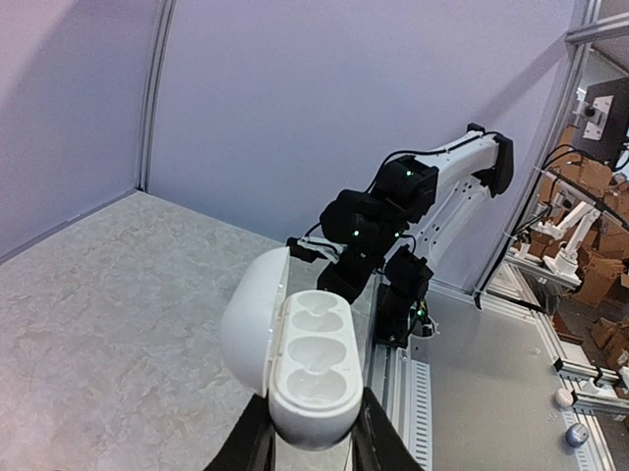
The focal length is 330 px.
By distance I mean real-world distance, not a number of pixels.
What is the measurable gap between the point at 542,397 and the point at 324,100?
0.827 metres

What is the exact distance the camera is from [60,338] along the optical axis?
0.395m

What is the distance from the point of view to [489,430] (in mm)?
444

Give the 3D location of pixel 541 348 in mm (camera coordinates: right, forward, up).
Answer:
(585, 680, -301)

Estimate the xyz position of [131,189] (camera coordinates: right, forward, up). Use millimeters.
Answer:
(-543, 904, 123)

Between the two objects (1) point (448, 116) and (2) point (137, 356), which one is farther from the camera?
(1) point (448, 116)

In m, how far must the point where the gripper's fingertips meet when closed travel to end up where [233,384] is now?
0.401

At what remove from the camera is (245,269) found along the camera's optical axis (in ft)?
2.294

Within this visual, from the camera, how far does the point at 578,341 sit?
215.7cm

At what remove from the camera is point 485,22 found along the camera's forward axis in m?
0.586

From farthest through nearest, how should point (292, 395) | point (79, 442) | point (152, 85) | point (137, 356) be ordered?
point (152, 85)
point (137, 356)
point (79, 442)
point (292, 395)

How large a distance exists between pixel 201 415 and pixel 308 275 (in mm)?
410

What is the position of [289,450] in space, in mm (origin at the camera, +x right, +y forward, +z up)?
(-29, 365, -282)

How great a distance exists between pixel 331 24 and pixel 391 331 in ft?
2.239

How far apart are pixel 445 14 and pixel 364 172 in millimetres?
432

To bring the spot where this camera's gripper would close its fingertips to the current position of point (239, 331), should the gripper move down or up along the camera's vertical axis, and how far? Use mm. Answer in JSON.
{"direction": "up", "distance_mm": 25}

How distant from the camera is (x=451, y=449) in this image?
40.3cm

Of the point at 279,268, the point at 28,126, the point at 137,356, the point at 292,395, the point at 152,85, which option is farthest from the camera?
the point at 152,85

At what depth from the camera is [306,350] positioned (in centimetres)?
8.3

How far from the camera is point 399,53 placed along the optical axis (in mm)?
666

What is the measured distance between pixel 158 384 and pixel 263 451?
419 millimetres

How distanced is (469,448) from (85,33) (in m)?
1.066

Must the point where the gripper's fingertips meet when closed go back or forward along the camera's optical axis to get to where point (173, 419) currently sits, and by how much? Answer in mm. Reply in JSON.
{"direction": "forward", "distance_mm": 265}

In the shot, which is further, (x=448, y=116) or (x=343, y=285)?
(x=448, y=116)

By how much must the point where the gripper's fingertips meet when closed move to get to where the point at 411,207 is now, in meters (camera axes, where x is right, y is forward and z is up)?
(0.133, 0.344, 0.084)

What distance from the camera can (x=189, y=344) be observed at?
479mm

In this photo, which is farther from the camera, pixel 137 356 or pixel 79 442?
pixel 137 356
